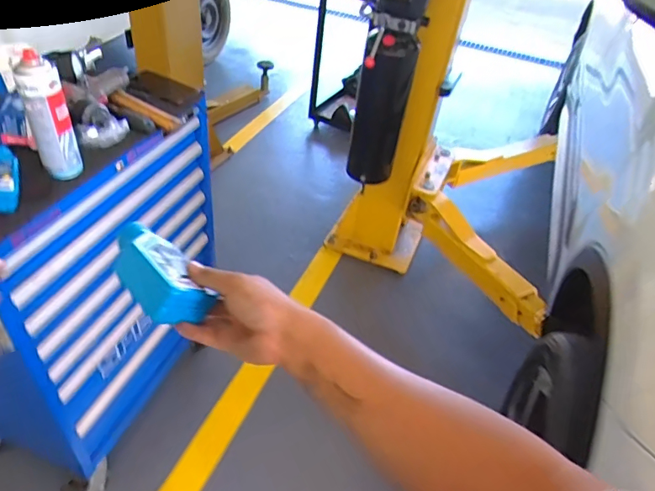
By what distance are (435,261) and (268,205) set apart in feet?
2.666

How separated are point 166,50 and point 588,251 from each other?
165.9cm

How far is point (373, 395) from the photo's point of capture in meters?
0.401

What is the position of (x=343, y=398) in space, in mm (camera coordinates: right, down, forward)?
(14, 133, 418)

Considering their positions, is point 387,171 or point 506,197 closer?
point 387,171

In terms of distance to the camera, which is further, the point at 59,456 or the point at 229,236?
the point at 229,236

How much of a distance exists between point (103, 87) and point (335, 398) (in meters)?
0.892

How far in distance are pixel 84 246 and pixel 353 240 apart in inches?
56.76

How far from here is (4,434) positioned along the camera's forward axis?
1.277 metres

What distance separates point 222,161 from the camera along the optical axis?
8.274 feet

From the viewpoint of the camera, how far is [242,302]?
45.5 centimetres

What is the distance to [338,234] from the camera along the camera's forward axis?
2.224 meters

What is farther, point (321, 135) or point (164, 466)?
point (321, 135)

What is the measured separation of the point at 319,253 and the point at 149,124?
4.105ft

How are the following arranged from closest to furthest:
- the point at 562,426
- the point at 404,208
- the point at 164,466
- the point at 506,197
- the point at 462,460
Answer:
the point at 462,460 < the point at 562,426 < the point at 164,466 < the point at 404,208 < the point at 506,197

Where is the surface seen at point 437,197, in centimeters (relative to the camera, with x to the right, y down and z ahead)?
(42.1, -18.6, 185.7)

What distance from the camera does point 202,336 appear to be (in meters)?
0.490

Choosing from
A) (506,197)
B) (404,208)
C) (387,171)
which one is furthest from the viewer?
(506,197)

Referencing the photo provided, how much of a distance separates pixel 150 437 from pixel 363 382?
1228 mm

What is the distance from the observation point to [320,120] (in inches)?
111.49

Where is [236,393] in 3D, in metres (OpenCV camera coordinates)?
(-0.287, 0.465, 1.504)

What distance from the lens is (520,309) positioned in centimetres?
161.6

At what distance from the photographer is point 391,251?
2161 millimetres
